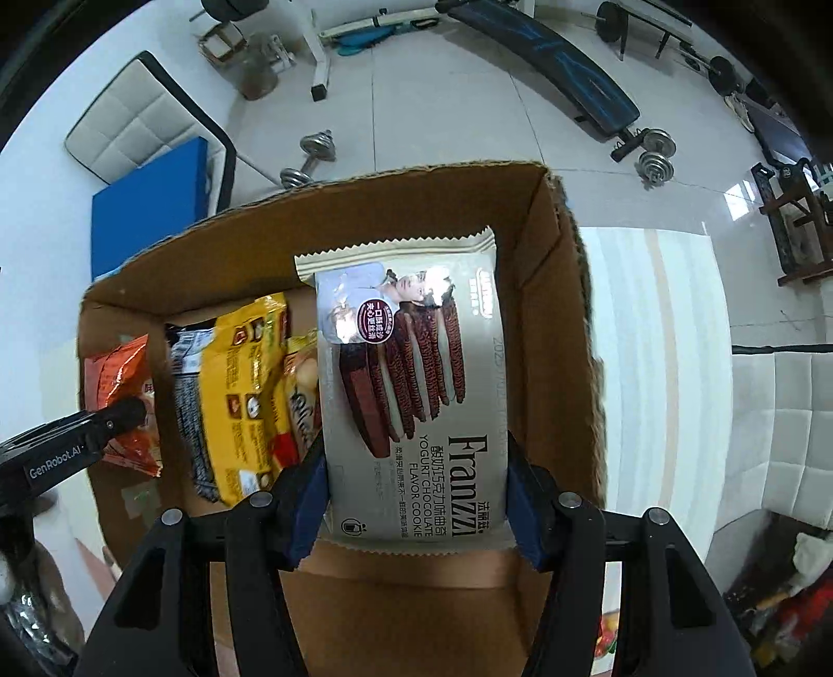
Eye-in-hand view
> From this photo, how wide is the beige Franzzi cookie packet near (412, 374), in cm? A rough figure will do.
For the beige Franzzi cookie packet near (412, 374), the width is 6 centimetres.
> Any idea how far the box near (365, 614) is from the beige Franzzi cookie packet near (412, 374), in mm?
In the real scene, the box near (365, 614) and the beige Franzzi cookie packet near (412, 374) are separated by 191 millimetres, point to point.
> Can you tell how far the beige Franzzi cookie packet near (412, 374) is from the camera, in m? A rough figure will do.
The beige Franzzi cookie packet near (412, 374) is at a depth of 0.09 metres.
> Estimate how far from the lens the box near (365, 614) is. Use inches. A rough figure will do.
In camera coordinates, the box near (365, 614) has a depth of 6 inches.
